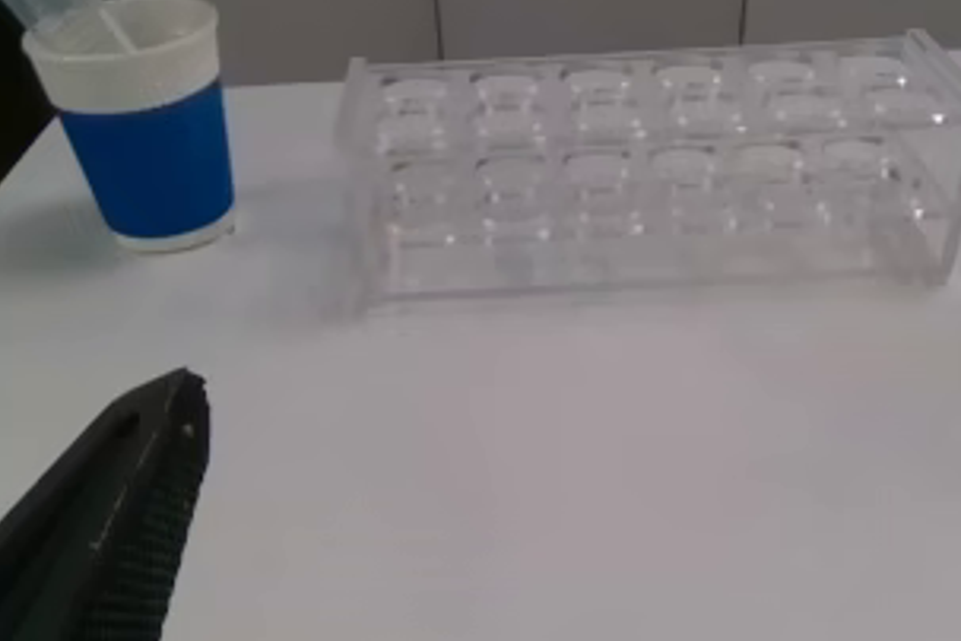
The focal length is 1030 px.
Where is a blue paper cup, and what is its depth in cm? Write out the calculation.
Position in the image: (134, 99)
Endpoints: (108, 1), (205, 243)
Apparent size = sqrt((205 - 108)^2 + (243 - 1)^2) = 261 px
Actual size: about 10.8 cm
Distance = focal length * actual size / apparent size = 1030 * 10.8 / 261 = 42.6 cm
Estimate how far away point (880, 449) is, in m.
0.337
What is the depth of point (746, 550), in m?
0.305
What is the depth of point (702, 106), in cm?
38.8
